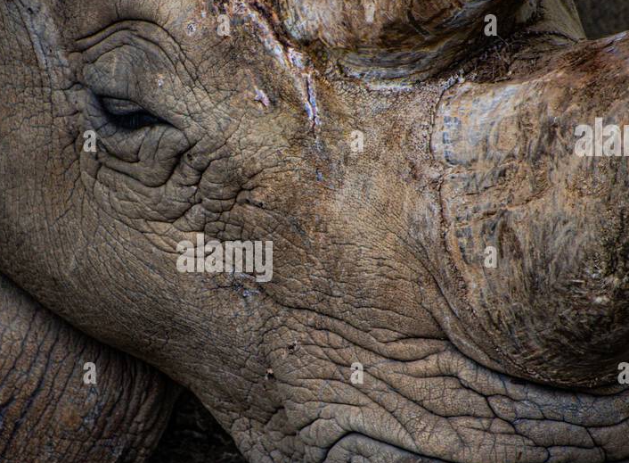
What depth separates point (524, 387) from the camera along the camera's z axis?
10.9 feet

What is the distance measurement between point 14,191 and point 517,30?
1.49 metres

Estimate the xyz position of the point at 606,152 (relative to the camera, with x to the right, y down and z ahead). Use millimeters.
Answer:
(627, -169, 2914)

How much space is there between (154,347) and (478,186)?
3.84 ft

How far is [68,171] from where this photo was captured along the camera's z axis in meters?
3.72

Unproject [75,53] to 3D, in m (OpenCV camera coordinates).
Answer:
(-0.66, -0.49, 3.63)

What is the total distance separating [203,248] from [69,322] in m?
0.64

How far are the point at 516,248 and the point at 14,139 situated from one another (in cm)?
152

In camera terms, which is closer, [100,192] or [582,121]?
[582,121]

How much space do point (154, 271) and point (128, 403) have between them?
62 cm

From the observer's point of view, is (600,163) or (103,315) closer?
(600,163)

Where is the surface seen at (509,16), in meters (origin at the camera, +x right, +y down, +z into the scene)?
(0.48, -0.52, 3.32)

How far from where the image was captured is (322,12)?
3.25 metres

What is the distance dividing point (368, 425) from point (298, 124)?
2.60ft

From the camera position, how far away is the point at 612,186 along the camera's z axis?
2.92 meters

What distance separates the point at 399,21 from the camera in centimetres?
315

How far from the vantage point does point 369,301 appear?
11.2 ft

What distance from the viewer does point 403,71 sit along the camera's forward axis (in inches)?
129

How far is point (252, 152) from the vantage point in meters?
3.42

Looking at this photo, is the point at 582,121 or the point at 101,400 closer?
the point at 582,121

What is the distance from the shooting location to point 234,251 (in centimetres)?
354
